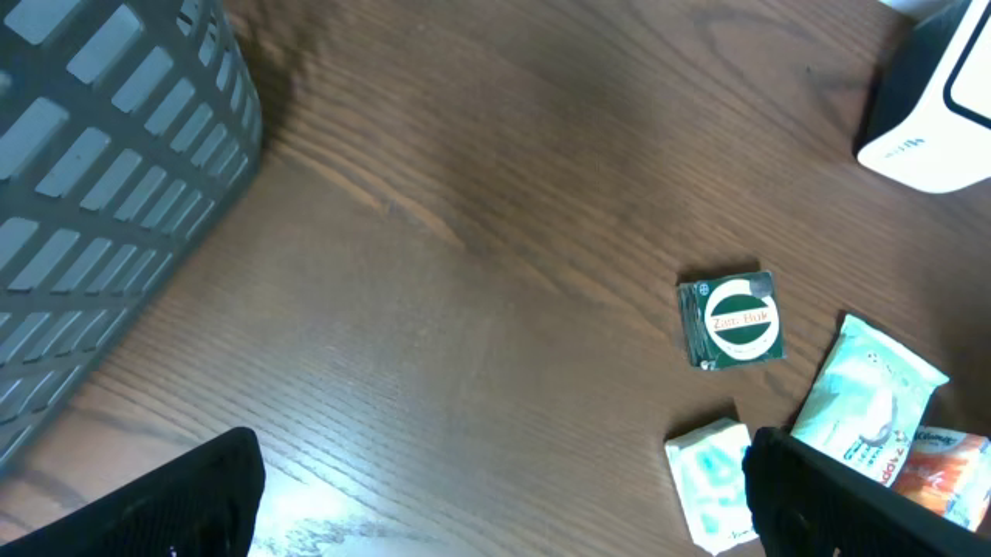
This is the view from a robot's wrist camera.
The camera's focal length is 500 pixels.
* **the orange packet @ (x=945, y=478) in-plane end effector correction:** right 0.302 m, down 0.196 m
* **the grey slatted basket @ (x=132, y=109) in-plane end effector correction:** left 0.134 m, up 0.048 m
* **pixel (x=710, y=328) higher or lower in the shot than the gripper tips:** higher
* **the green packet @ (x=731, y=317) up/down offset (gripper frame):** down 0.103 m
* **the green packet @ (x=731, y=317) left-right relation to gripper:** right
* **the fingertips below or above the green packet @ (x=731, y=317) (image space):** below
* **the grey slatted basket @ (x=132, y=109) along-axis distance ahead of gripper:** 0.121 m
